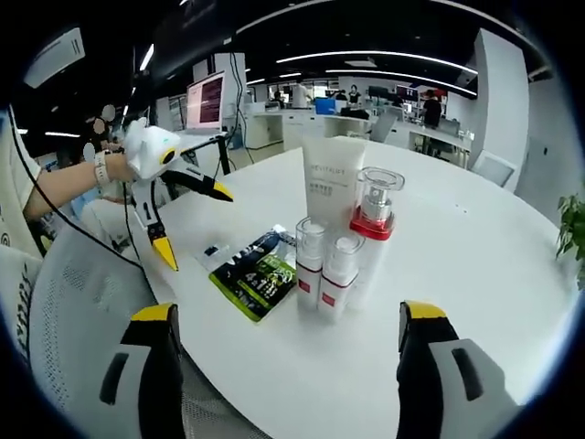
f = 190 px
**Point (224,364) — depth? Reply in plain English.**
The depth is 16.1 cm.

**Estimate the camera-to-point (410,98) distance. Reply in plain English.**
Close to 318.6 cm.

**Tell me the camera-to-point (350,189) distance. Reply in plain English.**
Point (350,189) sits about 15.4 cm away.

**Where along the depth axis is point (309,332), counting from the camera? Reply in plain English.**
Roughly 19.5 cm from the viewpoint.

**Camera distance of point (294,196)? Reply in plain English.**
Depth: 45.9 cm.

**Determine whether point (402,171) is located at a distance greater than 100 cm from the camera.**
Nope.

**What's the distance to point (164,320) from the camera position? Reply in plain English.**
7.2 cm or so.

